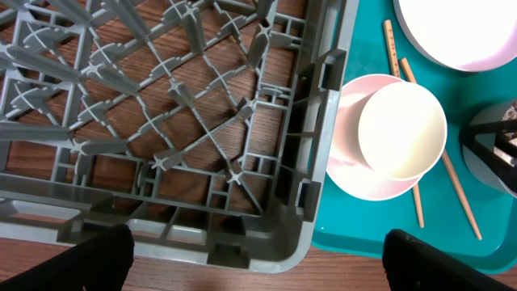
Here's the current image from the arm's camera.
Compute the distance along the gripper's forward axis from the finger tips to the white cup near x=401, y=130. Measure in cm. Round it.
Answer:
12 cm
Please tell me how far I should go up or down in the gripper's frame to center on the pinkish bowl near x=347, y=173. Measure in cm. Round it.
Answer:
Down: 6 cm
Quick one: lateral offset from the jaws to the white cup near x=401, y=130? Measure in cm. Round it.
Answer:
Right: 11 cm
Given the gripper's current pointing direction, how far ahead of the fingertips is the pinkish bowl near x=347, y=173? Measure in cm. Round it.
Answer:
15 cm
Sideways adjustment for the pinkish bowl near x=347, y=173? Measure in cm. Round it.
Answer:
Right: 9 cm
